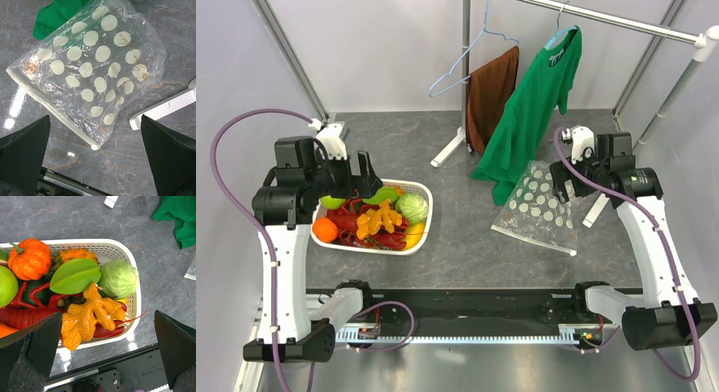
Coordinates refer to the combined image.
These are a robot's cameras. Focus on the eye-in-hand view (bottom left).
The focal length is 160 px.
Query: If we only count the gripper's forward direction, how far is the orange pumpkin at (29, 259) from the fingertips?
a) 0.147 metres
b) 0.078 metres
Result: a
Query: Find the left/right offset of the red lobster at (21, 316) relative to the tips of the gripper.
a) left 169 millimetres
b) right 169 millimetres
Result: a
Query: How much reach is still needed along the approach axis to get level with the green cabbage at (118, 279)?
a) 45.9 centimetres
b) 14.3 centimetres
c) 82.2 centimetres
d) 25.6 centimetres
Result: b
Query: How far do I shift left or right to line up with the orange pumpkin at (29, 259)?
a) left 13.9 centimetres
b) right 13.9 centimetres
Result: a
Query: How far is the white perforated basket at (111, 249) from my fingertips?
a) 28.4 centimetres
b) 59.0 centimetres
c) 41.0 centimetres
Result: a
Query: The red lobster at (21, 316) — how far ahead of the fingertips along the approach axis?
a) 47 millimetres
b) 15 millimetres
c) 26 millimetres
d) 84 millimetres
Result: d
